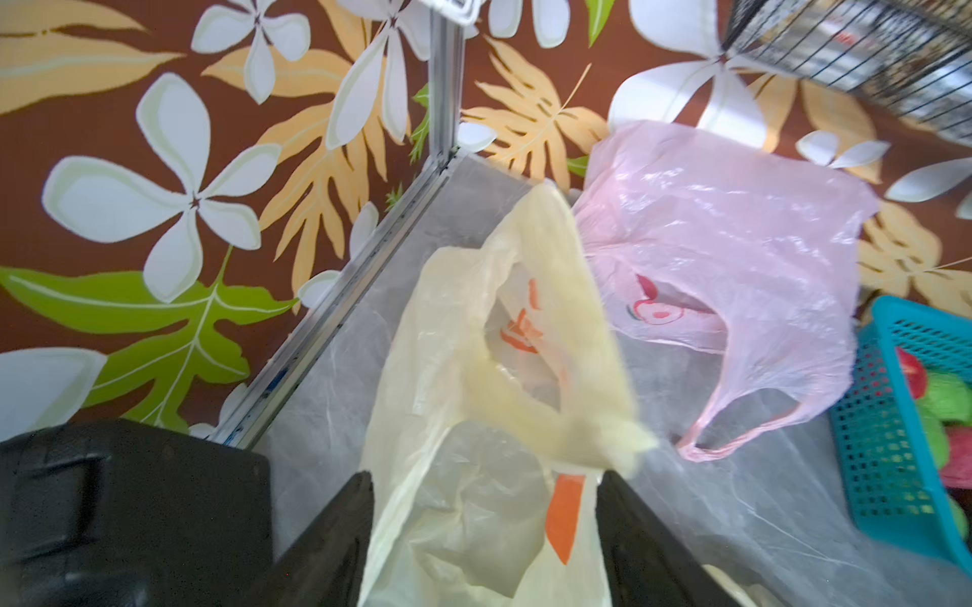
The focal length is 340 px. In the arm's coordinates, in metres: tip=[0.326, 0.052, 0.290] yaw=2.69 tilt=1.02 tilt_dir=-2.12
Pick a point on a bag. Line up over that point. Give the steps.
Bag: at (720, 230)
Where the gripper would land: (440, 513)
Gap right in the image ≈ 0.287 m
Gap up in the image ≈ 0.251 m
Image right, in the arm's axes = (cos(yaw), sin(yaw)) = (cos(2.69), sin(2.69)) = (-0.900, 0.436)
Image up, in the arm's axes = (-sin(yaw), cos(yaw)) = (-0.436, -0.900)
Move = gap right · image right + gap up · image up = 0.287 · (-0.900, 0.436) + 0.251 · (-0.436, -0.900) = (-0.368, -0.101) m
Target = tip + move = (0.326, 0.052) + (-0.368, -0.101) = (-0.042, -0.049) m
Distance to move = √((-0.368)² + (-0.101)²) = 0.382 m
Lined up before moving (within 0.02 m)? 0.382 ≥ 0.02, so no
